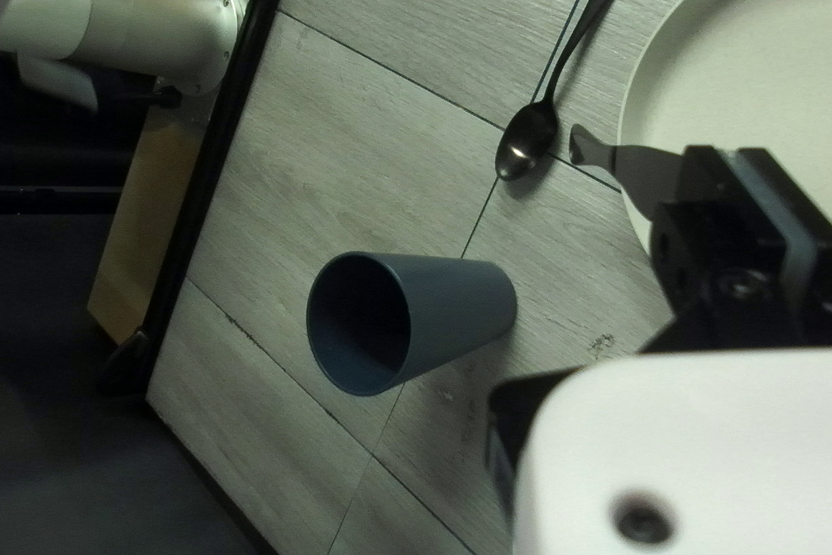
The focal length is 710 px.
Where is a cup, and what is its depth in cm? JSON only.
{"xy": [428, 329], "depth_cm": 43.7}
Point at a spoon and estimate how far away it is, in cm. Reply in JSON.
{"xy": [528, 135], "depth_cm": 53.0}
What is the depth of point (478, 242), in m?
0.569
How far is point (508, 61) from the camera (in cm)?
55.6
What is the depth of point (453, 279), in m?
0.487
